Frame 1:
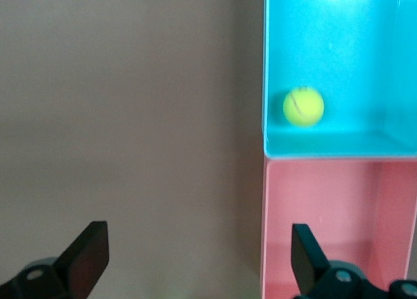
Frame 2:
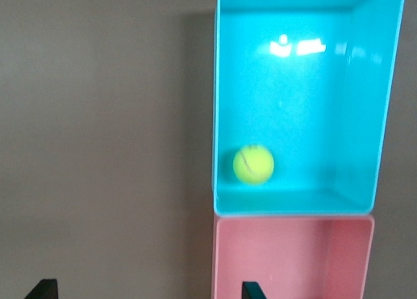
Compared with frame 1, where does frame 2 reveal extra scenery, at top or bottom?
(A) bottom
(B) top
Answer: (B)
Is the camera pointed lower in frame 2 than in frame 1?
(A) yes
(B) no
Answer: (B)
